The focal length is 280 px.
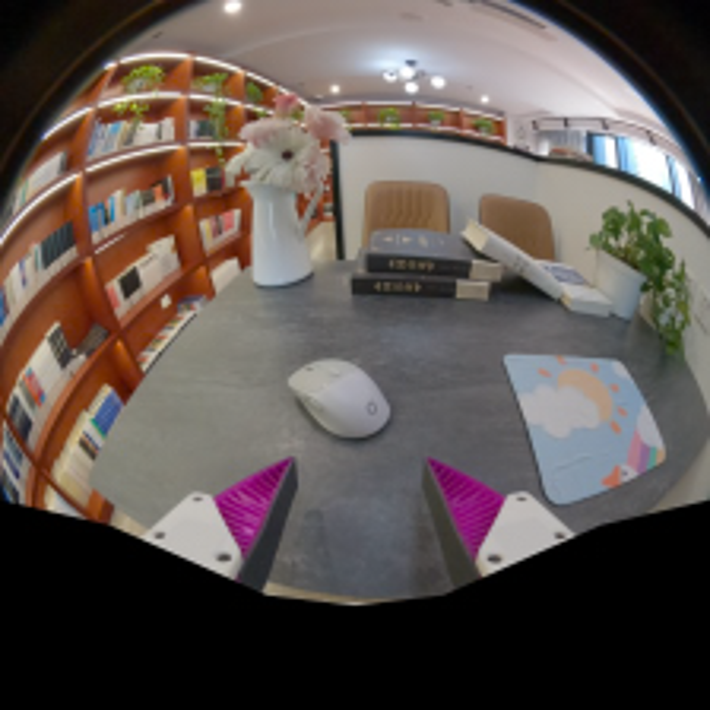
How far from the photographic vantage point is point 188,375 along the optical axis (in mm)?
316

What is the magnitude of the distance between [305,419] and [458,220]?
142.7 centimetres

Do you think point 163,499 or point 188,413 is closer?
point 163,499

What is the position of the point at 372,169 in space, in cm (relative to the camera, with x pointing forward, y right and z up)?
(119.1, 8.4, 94.5)

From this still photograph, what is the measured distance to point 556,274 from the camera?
19.00 inches

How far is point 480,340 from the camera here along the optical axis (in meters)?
0.347

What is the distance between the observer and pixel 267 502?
104mm

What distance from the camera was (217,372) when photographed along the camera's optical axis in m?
0.317

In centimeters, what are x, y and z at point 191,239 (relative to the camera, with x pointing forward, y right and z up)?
(145.4, -106.6, 74.5)

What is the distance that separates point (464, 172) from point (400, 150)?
0.348 m

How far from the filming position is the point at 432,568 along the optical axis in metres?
0.143

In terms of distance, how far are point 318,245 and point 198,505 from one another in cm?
394.0

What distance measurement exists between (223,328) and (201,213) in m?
1.976

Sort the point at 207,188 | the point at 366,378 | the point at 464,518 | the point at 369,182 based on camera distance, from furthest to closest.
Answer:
the point at 207,188
the point at 369,182
the point at 366,378
the point at 464,518

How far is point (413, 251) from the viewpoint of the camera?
17.24 inches

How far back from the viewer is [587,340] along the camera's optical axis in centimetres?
33.7

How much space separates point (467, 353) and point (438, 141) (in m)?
1.331

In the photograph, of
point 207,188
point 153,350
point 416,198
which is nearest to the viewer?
point 416,198

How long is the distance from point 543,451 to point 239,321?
0.442m

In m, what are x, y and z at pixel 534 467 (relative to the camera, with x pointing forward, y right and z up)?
(0.197, 0.162, -0.103)

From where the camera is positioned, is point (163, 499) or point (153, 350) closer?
point (163, 499)

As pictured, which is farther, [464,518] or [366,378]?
[366,378]

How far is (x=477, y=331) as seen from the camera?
0.363 m
